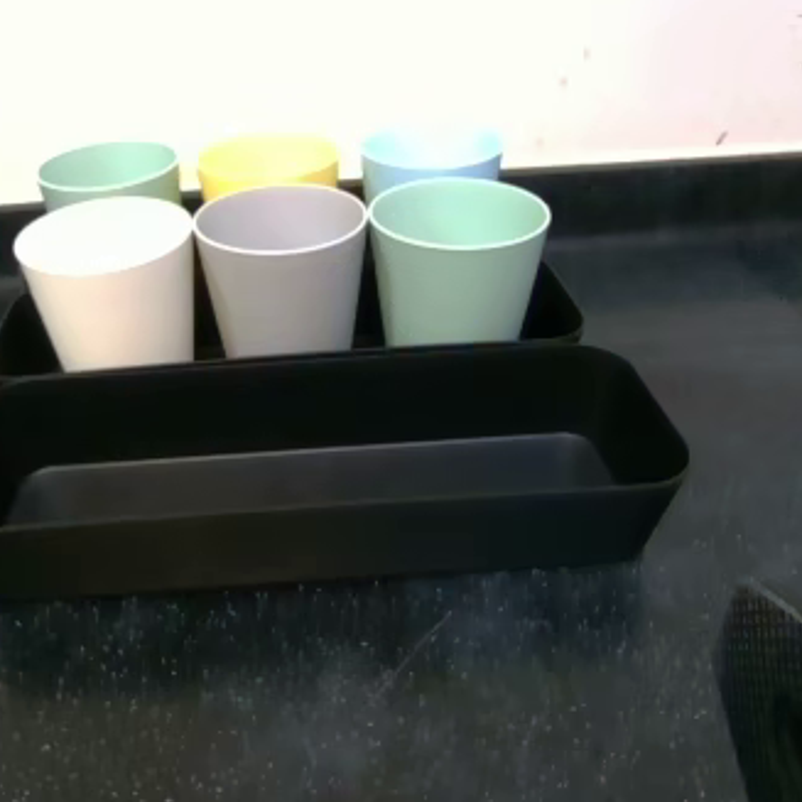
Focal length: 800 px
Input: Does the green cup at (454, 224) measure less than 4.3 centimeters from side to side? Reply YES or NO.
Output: NO
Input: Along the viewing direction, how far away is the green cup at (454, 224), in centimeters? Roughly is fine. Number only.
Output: 36
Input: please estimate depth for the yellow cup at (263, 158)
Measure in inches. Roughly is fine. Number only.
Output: 17
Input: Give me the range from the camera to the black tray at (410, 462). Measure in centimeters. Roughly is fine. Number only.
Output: 33
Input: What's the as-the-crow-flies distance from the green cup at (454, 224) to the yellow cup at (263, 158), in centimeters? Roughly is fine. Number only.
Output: 12
